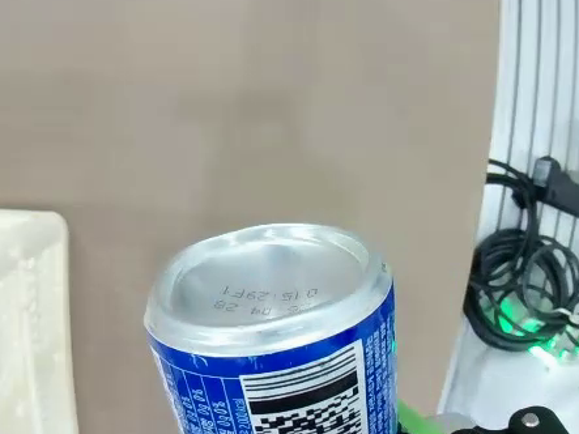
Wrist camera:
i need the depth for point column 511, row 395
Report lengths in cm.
49.4
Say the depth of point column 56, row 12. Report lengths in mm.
324
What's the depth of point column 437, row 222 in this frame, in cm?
38.3
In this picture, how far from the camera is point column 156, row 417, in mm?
389
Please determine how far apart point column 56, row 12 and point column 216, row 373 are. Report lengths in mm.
354
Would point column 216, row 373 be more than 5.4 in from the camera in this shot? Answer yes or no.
no
